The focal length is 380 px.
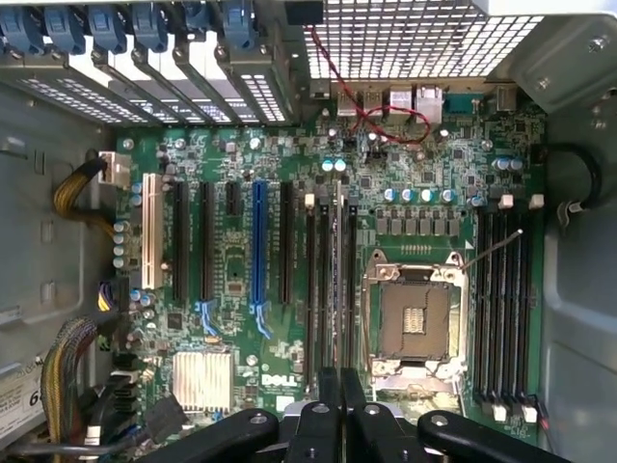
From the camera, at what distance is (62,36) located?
6.73 inches

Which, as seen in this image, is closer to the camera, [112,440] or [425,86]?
[425,86]

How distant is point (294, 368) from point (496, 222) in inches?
7.23

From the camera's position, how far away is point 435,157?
0.915 ft

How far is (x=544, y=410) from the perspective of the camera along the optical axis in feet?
0.865

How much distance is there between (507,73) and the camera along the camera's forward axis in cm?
23.3

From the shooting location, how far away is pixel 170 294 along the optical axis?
0.296 meters

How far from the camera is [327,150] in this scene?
285mm

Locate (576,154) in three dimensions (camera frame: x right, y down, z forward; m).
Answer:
(0.166, -0.050, 0.231)

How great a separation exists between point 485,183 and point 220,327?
0.743 feet

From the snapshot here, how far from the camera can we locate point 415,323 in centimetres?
28.1

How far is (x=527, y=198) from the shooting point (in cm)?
27.2

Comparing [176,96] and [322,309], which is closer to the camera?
[176,96]

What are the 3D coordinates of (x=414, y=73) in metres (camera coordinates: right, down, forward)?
(0.066, -0.101, 0.235)

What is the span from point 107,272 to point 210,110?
0.492 ft

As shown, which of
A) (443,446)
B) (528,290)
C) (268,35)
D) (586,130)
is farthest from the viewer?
(528,290)

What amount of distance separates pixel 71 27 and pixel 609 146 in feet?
0.920

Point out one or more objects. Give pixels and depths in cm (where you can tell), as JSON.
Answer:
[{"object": "processor socket", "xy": [415, 317], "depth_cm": 28.1}, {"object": "ram", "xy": [338, 288]}]
